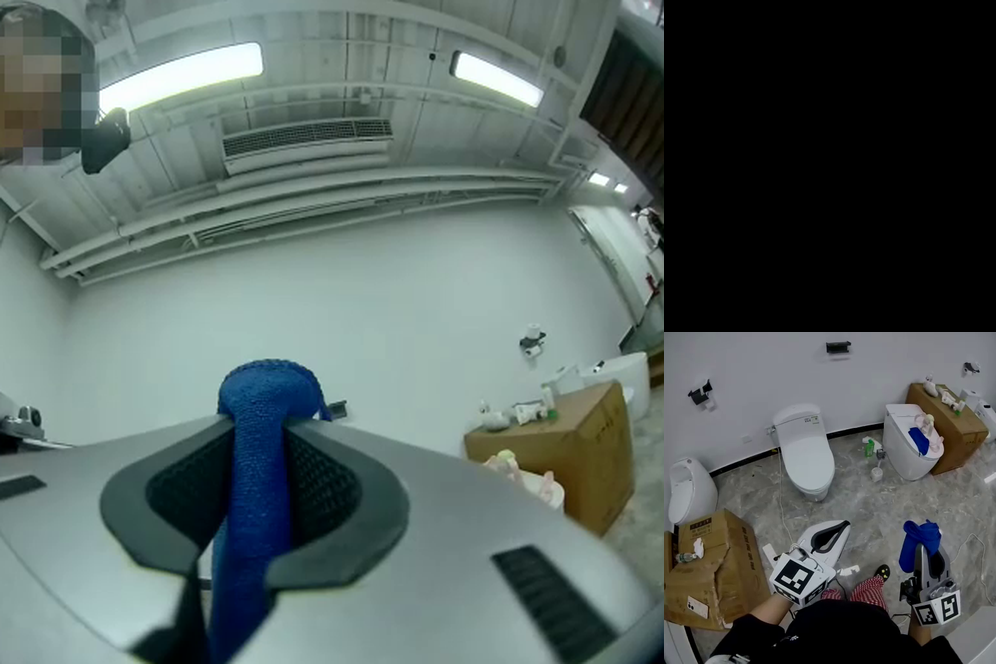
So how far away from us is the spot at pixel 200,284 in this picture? 5.5 feet.
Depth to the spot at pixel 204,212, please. 4.9 feet.
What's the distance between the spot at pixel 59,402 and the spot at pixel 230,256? 6.8 feet.
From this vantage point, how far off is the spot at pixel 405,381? 5.3 feet.
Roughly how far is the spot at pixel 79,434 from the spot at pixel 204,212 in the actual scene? 7.0 feet.
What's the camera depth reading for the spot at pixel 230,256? 5.9 feet.
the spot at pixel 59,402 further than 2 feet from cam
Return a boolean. True
